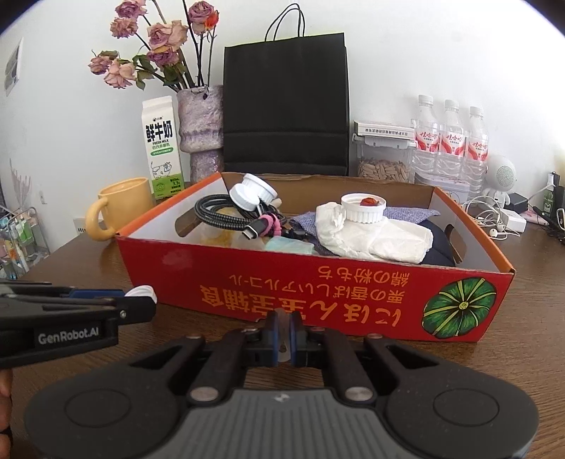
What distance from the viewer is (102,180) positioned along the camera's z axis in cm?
80.4

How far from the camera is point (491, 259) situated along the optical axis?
6.44 inches

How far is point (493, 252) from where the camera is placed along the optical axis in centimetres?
16.2

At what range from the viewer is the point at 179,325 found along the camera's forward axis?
0.205 metres

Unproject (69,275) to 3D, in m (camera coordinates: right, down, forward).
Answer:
(-0.294, 0.028, 0.273)

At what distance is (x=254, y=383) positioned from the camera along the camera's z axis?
0.158m

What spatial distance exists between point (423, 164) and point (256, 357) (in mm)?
528

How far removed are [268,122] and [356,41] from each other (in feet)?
0.922

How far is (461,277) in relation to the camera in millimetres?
142

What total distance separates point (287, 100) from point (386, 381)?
1.610ft

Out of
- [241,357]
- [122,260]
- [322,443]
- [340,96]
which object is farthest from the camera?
[340,96]

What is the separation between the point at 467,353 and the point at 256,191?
24.1cm

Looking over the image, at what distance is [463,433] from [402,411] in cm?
1.6

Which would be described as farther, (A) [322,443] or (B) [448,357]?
(B) [448,357]

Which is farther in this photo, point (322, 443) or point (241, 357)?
point (241, 357)

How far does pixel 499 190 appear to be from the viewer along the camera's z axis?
0.423 m

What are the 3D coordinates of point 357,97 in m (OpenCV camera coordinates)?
(0.160, -0.341, 0.479)

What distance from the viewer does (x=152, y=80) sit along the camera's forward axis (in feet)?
1.868

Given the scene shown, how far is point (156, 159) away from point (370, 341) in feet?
1.858

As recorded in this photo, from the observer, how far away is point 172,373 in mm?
62

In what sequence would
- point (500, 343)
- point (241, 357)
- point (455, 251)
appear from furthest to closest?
point (455, 251) → point (500, 343) → point (241, 357)

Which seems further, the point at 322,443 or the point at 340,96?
the point at 340,96

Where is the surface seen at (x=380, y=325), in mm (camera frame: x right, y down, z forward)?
(71, 51, 178)
